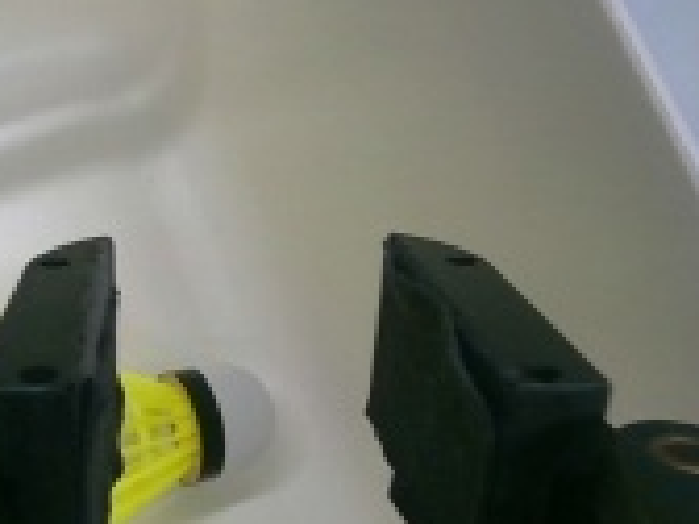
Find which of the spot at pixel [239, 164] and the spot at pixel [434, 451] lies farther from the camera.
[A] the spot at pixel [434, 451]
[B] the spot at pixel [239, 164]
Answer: B
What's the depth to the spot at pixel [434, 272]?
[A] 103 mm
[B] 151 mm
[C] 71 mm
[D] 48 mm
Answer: A
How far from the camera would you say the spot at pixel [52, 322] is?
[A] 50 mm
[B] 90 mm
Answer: B
